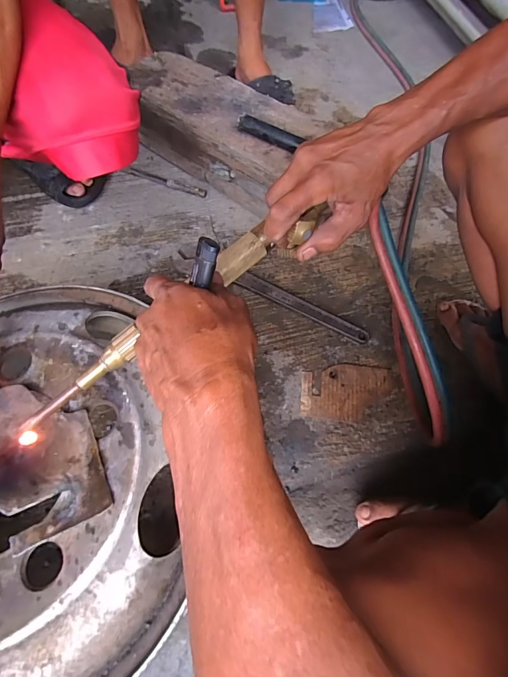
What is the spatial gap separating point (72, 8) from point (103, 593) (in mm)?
1471

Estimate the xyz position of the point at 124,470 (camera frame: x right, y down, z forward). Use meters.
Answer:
(-0.122, 0.121, 0.380)

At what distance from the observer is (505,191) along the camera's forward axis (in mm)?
352

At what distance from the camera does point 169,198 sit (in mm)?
772

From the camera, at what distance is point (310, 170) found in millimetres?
296

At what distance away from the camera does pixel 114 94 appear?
1.231 feet

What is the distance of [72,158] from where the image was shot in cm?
38.9

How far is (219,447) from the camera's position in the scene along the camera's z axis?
187 millimetres

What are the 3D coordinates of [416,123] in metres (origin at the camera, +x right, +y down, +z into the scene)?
(0.143, -0.191, 0.303)

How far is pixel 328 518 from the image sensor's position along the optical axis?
21.84 inches

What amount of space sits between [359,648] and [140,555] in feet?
0.885

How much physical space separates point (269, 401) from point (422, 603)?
42.2 cm

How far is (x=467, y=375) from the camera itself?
2.056 ft

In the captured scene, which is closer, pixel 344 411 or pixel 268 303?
pixel 344 411

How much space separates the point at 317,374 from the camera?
638 millimetres

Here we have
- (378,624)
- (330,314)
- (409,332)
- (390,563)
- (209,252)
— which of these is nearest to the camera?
(378,624)

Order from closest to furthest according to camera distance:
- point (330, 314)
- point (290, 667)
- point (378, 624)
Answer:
point (290, 667)
point (378, 624)
point (330, 314)

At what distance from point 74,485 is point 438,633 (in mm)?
302

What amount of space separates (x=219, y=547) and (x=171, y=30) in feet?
4.356

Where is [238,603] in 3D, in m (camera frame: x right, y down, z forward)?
(-0.005, 0.098, 0.157)

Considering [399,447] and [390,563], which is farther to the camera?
[399,447]

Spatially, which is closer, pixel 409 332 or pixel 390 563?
pixel 390 563
